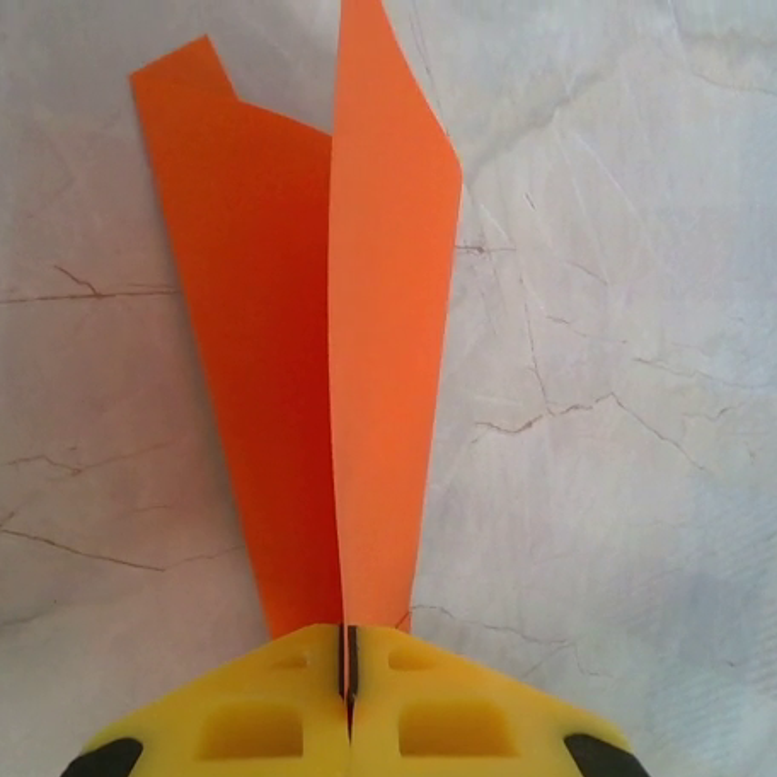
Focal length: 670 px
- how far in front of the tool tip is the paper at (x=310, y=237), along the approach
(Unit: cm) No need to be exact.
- 5cm forward.
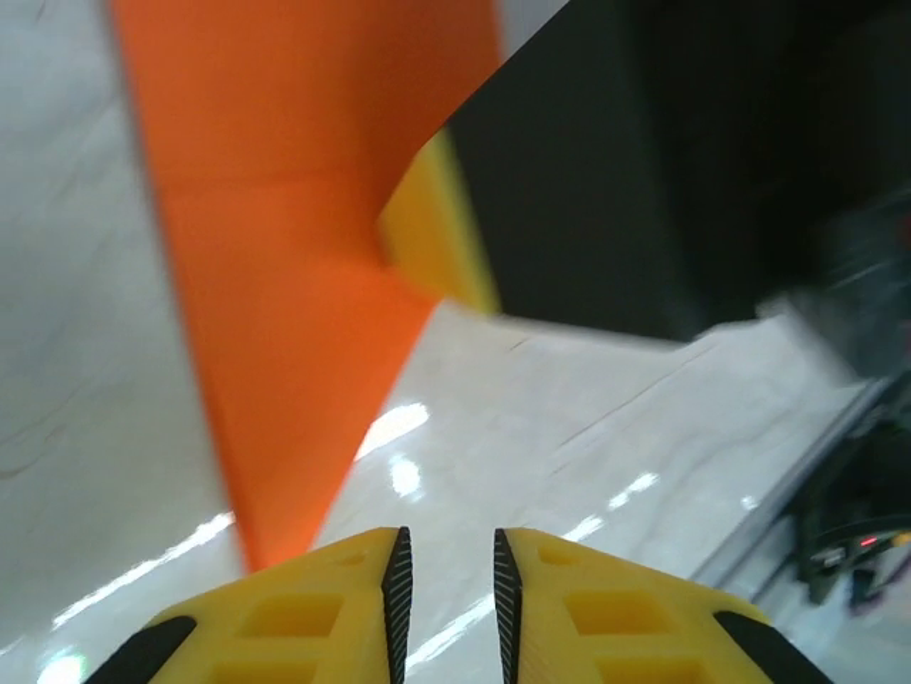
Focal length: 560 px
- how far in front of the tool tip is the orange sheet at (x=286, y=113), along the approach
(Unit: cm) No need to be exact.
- 6cm forward.
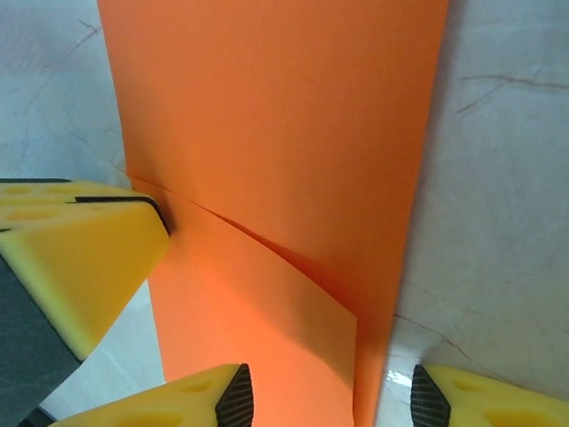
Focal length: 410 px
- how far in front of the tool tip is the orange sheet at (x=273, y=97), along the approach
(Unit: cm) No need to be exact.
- 2cm forward.
